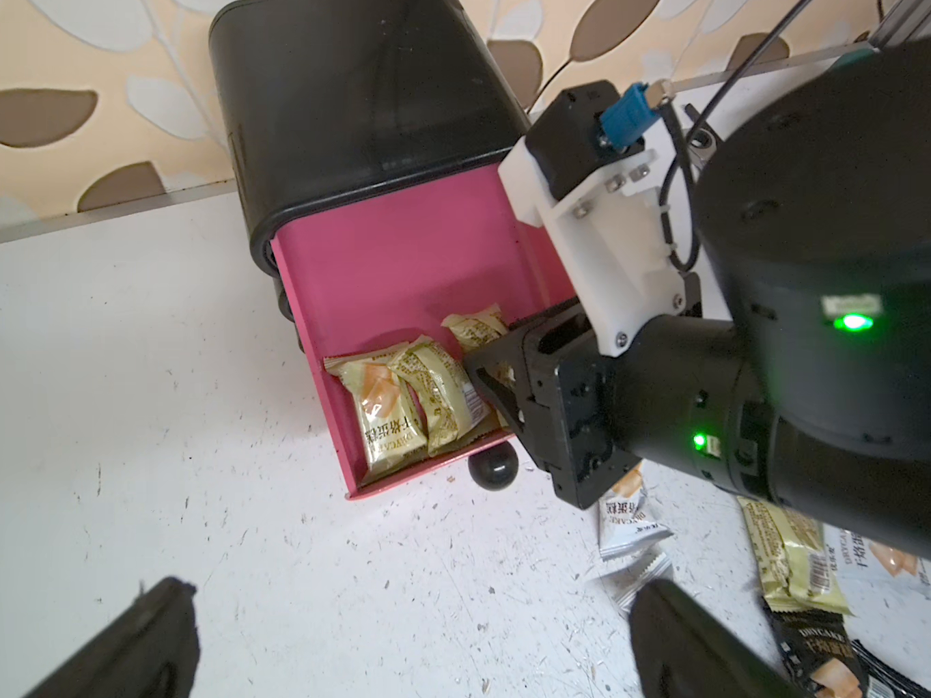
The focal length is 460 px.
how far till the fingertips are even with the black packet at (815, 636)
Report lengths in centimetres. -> approximately 13.0 cm
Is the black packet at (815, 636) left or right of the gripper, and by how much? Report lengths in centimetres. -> 27.1 cm to the right
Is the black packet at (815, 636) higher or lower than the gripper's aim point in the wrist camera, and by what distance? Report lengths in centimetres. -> 22.1 cm down
